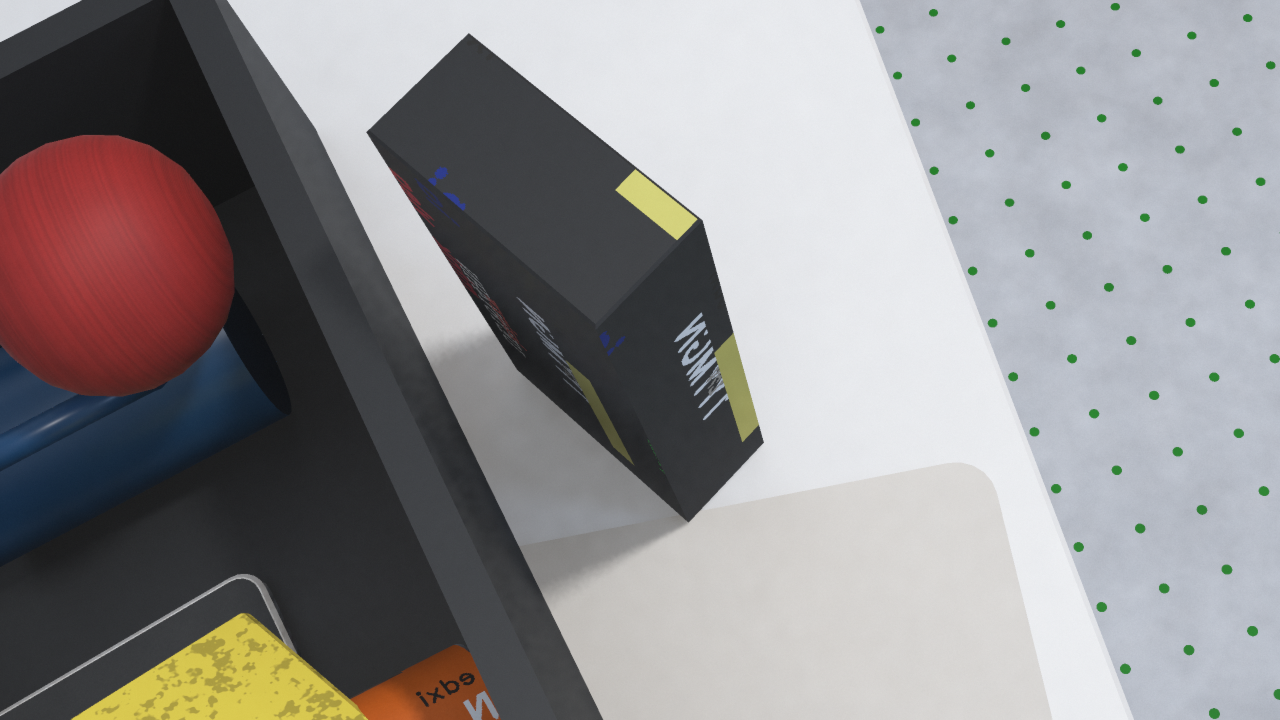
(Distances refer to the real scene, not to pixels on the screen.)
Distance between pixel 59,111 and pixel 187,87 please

about 43 mm

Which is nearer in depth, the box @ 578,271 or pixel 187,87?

the box @ 578,271

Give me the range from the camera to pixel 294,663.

about 488 mm

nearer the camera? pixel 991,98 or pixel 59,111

pixel 59,111

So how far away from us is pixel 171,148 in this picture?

about 590 mm

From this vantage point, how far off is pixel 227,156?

about 609 mm

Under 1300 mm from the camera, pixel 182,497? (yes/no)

yes

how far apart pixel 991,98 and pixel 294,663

about 1015 mm

